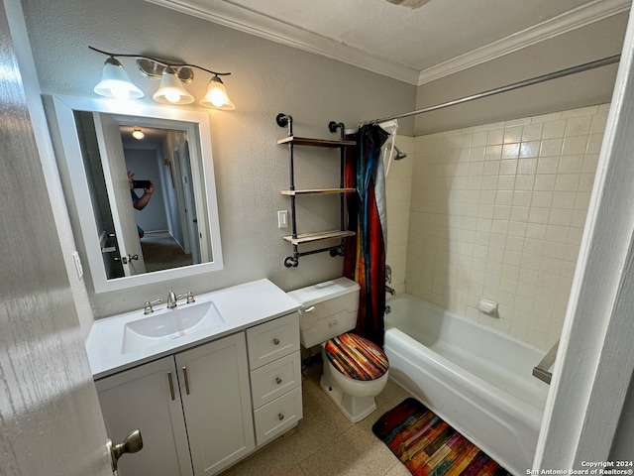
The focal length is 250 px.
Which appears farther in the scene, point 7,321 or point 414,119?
point 414,119

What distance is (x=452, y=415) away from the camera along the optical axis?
60.2 inches

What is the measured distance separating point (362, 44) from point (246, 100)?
88 cm

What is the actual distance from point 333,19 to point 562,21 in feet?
4.17

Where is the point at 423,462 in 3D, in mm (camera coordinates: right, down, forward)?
(578, 1219, 1354)

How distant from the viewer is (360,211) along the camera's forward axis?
184 centimetres

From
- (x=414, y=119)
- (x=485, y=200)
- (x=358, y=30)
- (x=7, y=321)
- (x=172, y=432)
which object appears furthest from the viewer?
(x=414, y=119)

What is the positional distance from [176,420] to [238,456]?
435 mm

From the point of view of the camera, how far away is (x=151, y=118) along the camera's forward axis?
1249mm

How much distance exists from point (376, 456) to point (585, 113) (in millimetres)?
2251

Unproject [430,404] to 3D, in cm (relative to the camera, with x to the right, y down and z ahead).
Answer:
(75, 110, 165)

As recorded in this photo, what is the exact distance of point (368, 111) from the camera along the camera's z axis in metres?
1.92

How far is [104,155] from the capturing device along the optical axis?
3.91 ft

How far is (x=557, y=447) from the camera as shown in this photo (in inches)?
14.5

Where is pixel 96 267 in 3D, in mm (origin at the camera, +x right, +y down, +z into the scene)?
(-1064, 141, 1203)

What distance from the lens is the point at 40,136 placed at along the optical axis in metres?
0.94

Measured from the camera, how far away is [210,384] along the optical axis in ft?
3.72

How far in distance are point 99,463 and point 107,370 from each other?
1.64 ft

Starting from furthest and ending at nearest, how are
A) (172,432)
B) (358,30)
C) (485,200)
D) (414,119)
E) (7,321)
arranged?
(414,119)
(485,200)
(358,30)
(172,432)
(7,321)

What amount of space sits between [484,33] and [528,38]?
0.25 m

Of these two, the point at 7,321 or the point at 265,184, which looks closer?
the point at 7,321

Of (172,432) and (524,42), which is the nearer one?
(172,432)

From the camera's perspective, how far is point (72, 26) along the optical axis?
1.03m
